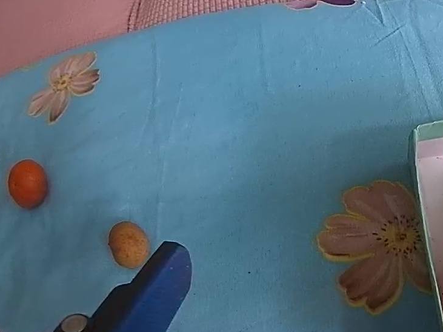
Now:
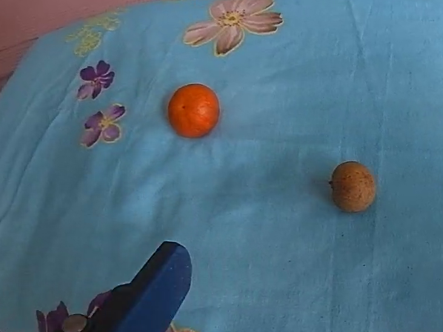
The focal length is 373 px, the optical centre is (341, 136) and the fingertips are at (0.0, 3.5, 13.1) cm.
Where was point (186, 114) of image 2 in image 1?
[18, 190]
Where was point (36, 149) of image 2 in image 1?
out of view
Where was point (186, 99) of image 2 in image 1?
[16, 176]
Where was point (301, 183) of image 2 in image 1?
[98, 243]
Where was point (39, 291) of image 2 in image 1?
out of view
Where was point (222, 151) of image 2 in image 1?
[50, 219]
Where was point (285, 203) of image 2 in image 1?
[88, 262]
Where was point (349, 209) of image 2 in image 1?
[127, 267]
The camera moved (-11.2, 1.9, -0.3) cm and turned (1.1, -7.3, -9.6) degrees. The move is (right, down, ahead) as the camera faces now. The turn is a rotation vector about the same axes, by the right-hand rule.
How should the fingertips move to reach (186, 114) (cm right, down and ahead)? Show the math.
In image 1: (18, 190)
Lens distortion: too large to triangulate
Estimated depth ≈ 22.1 cm
Right of the camera ≈ -9.8 cm
Down from the camera ≈ -1.4 cm
Offset = (right, down, depth) - fingertips = (-9.8, -1.4, 22.1) - (0.0, 3.5, 13.1) = (-9.8, -4.9, 9.0) cm
Would closing now pinch that exact spot? no
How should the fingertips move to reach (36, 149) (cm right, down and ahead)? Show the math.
In image 1: out of view, so can't triangulate
Estimated depth ≈ 22.9 cm
Right of the camera ≈ -25.0 cm
Down from the camera ≈ 1.0 cm
Offset = (right, down, depth) - fingertips = (-25.0, 1.0, 22.9) - (0.0, 3.5, 13.1) = (-25.0, -2.5, 9.8) cm
Would closing now pinch that exact spot? no
